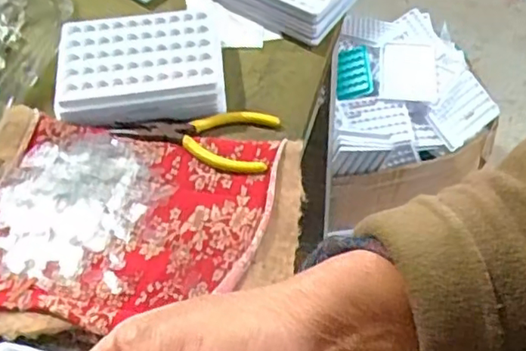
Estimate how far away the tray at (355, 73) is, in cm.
98.3
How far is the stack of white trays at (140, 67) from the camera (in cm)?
47.4
